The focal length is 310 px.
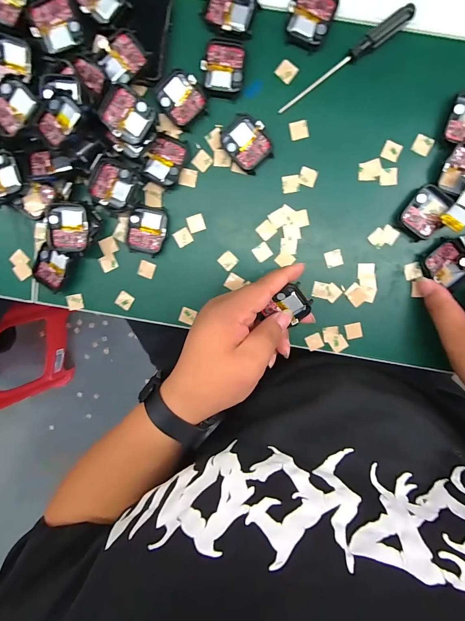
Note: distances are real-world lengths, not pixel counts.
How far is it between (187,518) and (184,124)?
1.048 feet

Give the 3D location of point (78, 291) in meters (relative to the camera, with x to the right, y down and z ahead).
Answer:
(-0.158, -0.019, 0.321)

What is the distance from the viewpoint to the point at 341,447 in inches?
10.45

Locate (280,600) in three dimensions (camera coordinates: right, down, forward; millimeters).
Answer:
(25, 153, 166)

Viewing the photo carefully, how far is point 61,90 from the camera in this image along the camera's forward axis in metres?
0.26

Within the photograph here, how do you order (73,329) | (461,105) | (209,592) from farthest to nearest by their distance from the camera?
(73,329) → (461,105) → (209,592)

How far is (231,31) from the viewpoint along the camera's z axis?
27.3 cm

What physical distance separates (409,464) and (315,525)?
0.11m

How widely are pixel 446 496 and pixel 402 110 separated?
1.067 ft

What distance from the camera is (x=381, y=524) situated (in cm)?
20.6

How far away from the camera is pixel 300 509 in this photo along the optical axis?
209mm

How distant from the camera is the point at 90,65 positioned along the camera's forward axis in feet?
0.88

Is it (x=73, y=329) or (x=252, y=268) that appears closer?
(x=252, y=268)

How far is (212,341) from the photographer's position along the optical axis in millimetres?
243

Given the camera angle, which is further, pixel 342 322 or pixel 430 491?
pixel 342 322

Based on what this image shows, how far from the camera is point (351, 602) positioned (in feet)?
0.53

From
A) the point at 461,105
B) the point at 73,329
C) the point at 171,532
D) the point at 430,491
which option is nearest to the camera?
the point at 171,532

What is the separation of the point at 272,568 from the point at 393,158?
33.5 centimetres

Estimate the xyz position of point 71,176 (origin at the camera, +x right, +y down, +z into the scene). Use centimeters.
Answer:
(-15.2, -12.7, 29.6)

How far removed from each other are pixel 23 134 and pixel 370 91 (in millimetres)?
308

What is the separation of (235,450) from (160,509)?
0.225 feet

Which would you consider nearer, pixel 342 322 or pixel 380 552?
pixel 380 552

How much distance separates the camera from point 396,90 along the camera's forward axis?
28.2 cm
